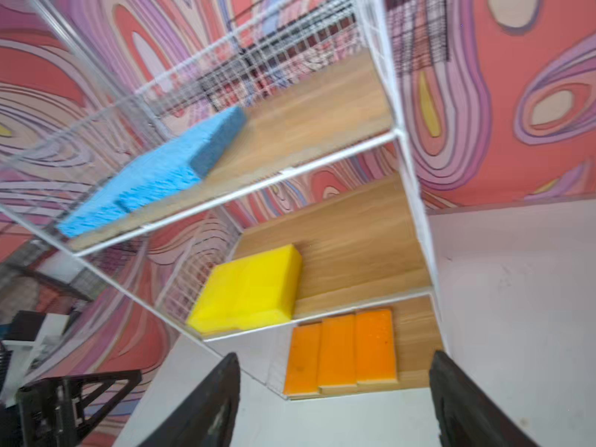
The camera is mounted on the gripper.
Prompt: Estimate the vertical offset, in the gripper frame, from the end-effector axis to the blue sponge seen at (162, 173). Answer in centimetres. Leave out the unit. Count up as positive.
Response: 3.3

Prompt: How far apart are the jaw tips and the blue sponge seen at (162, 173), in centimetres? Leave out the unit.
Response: 18.3

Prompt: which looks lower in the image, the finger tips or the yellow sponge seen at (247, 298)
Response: the finger tips

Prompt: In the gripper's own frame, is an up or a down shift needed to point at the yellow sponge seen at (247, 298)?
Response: down

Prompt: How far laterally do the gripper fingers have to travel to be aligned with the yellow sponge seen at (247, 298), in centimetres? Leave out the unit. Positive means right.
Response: -9.3

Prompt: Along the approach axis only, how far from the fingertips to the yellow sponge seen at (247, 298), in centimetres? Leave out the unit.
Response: 15.8

